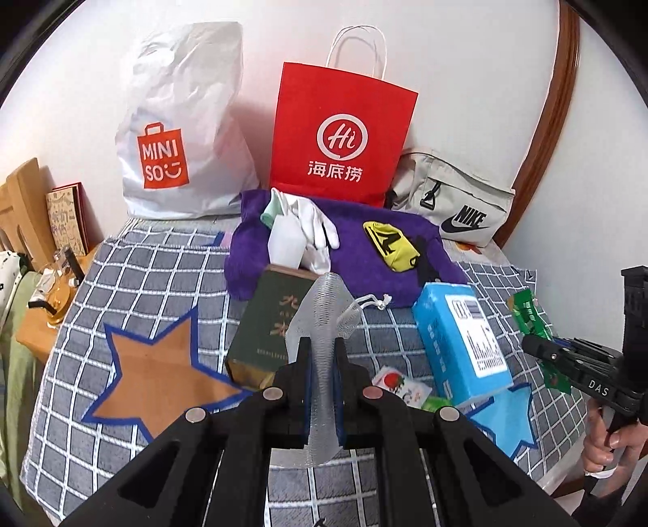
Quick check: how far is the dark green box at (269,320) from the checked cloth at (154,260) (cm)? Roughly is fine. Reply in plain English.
Going straight from the dark green box at (269,320) to the checked cloth at (154,260) covers 23 cm.
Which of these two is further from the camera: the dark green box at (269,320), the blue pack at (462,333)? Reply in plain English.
Of the dark green box at (269,320) and the blue pack at (462,333), the more remote from the camera is the blue pack.
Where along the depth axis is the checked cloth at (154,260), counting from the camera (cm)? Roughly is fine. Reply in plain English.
The z-distance from the camera to the checked cloth at (154,260) is 30 cm.
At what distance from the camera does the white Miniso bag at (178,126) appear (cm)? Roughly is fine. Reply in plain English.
The white Miniso bag at (178,126) sits 24 cm from the camera.
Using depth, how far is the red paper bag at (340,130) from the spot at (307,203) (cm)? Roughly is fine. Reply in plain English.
The segment joining the red paper bag at (340,130) and the spot at (307,203) has a length of 14 cm.
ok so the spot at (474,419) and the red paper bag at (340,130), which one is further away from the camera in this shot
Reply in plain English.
Between the spot at (474,419) and the red paper bag at (340,130), the more distant from the lens is the red paper bag at (340,130).
